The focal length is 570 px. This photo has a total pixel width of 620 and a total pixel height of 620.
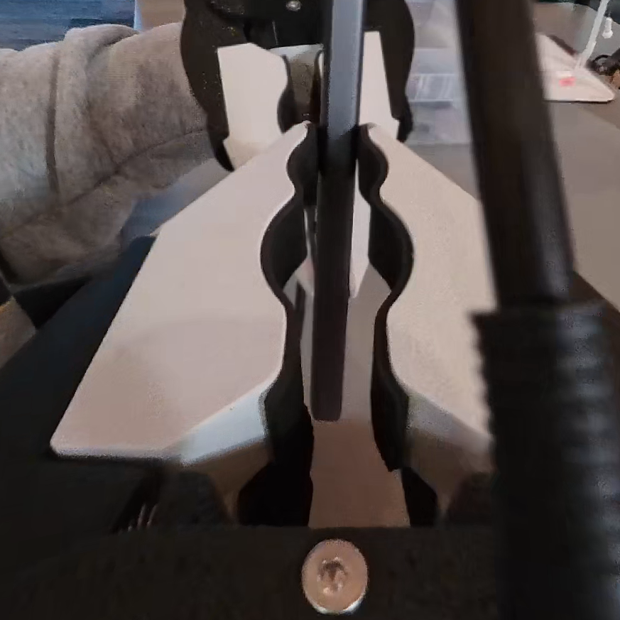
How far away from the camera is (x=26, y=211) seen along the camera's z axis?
366 mm

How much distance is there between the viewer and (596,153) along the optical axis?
21.13 inches

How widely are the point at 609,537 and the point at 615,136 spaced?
24.61 inches

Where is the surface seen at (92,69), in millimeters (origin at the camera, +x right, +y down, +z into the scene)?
(-128, -143, 320)

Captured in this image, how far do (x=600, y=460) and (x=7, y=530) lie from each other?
0.190ft

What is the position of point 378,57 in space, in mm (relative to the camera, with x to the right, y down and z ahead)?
(26, -96, 201)

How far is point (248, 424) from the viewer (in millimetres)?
74

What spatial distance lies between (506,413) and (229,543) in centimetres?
2.8

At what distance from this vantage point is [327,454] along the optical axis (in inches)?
12.08

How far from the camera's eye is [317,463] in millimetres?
304

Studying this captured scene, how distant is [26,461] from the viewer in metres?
0.070

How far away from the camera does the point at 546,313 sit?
5.5 centimetres

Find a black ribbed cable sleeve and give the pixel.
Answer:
(581, 493)

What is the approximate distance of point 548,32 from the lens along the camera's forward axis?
2.555 feet
